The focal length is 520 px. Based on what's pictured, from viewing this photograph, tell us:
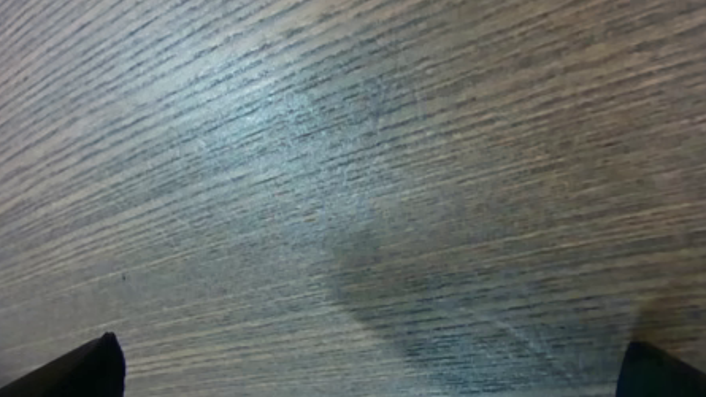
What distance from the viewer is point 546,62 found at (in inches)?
3.66

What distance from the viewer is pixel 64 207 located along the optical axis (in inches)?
6.52

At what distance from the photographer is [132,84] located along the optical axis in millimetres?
141

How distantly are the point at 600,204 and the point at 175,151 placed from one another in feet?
0.34

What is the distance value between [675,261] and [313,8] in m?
0.09

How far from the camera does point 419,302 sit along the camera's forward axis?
0.382ft

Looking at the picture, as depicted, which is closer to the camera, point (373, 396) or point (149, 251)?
point (373, 396)

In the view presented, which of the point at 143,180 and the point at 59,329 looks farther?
the point at 59,329

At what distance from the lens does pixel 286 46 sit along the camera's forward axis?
0.12 m

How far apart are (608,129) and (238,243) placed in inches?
3.61

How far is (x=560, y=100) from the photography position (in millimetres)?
93

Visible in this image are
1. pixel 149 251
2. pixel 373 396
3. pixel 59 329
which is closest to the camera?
pixel 373 396

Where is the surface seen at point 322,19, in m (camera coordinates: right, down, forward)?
(-0.007, -0.039, 0.111)

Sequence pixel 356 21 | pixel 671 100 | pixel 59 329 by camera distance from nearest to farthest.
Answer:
1. pixel 671 100
2. pixel 356 21
3. pixel 59 329

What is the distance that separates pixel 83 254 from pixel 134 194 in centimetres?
3.4

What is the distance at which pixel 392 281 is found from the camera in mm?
118

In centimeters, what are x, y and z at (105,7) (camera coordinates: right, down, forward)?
(-6.7, -5.2, 13.9)

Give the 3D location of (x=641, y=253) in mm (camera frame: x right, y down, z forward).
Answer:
(53, 10, 93)

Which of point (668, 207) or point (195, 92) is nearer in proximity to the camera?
point (668, 207)

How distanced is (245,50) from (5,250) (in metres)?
0.13

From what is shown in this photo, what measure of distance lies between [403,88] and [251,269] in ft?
0.21

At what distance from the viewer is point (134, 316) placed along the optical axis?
0.532 ft

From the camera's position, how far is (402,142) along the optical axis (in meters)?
0.11
